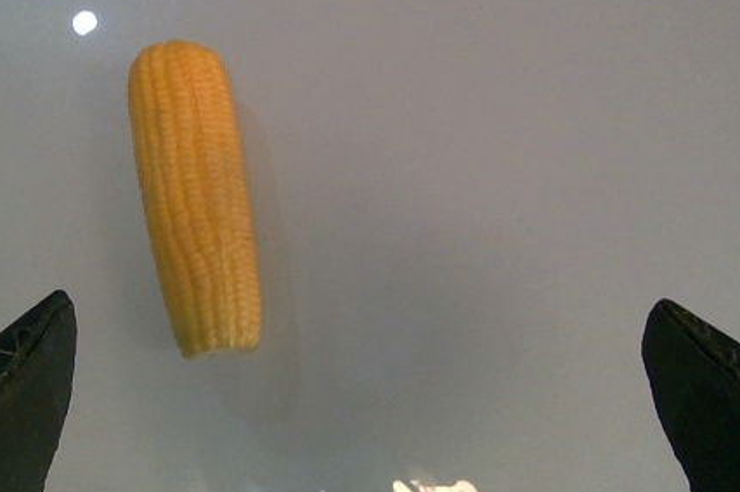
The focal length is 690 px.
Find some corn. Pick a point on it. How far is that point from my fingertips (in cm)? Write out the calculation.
Where the fingertips would meet: pixel (356, 320), depth ≈ 10.0 cm
Corn: pixel (196, 196), depth ≈ 30.0 cm
Ahead = object depth - fingertip depth = 30.0 - 10.0 = 20.0 cm
Right of the fingertips ≈ -5.4 cm
Down from the fingertips ≈ -0.9 cm
Straight-line distance = sqrt(ahead^2 + right^2 + down^2) = sqrt(20.0^2 + (-5.4)^2 + (-0.9)^2) = 20.7 cm
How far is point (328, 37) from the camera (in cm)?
39.7
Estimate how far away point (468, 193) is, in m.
0.360
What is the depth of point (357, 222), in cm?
35.4
